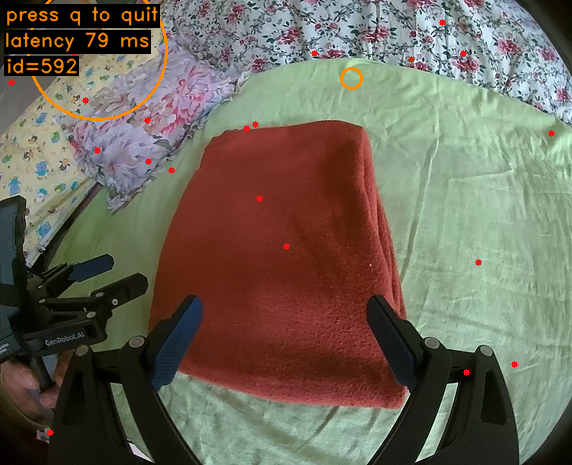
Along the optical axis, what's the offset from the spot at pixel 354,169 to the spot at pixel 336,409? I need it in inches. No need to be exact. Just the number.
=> -2
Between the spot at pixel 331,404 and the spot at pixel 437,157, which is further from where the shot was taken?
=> spot at pixel 437,157
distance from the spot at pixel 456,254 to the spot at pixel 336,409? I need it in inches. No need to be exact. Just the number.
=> 7
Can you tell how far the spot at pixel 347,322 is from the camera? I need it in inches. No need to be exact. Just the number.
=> 5
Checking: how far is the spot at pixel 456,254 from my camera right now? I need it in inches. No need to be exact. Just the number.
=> 6
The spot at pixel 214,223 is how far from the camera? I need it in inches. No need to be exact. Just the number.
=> 8
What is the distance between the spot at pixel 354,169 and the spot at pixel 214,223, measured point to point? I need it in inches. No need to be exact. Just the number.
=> 6
